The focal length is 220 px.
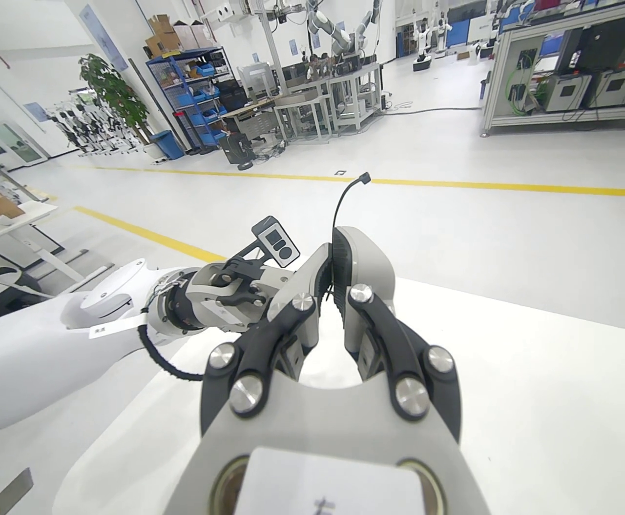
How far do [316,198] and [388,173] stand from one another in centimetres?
84.3

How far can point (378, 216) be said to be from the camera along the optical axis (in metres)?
1.85

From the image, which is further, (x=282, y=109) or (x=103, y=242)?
(x=282, y=109)

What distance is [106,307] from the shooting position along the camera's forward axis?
9.41 inches

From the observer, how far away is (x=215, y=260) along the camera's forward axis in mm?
1831

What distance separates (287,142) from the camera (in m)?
3.94

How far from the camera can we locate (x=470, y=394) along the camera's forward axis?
0.34 m

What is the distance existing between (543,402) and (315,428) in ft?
1.47

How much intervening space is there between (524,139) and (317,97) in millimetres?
2726

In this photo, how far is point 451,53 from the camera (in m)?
5.29

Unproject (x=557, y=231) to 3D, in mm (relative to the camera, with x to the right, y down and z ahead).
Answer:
(1404, -56, 1350)

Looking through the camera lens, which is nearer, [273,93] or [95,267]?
[95,267]

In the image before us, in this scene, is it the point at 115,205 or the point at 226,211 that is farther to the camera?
the point at 115,205

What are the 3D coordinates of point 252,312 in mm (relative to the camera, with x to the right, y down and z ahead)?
(-73, 67, 202)

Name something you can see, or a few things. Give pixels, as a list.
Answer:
- thin black plastic zip tie (340, 202)

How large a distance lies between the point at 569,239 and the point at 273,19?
4678 millimetres

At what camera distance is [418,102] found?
4.04m

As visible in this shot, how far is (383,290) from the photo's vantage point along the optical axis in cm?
9.6
